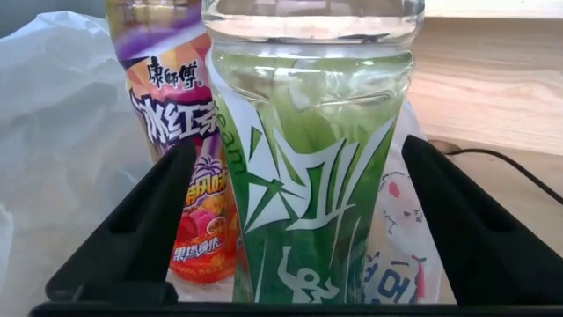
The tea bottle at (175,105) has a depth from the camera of 6 in.
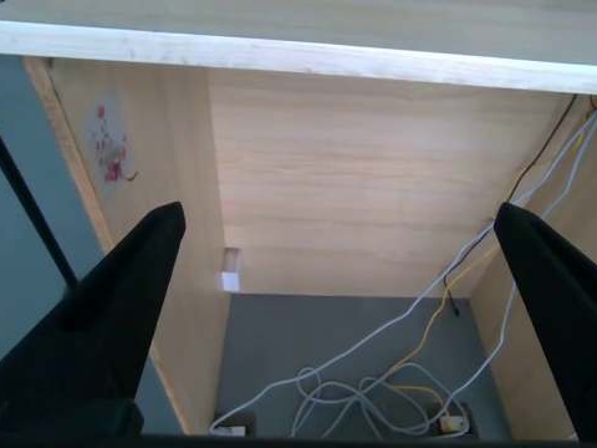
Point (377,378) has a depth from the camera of 45 in.
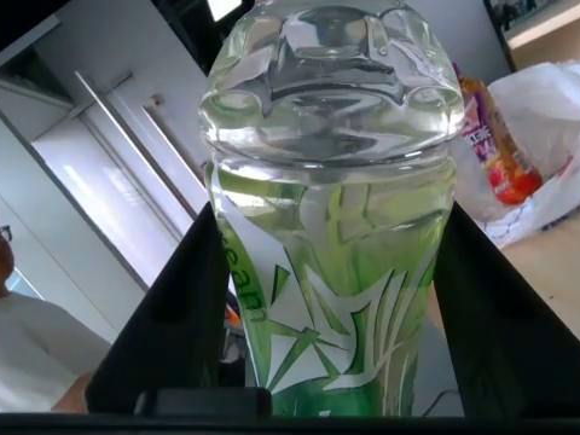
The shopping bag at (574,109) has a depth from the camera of 22 in.
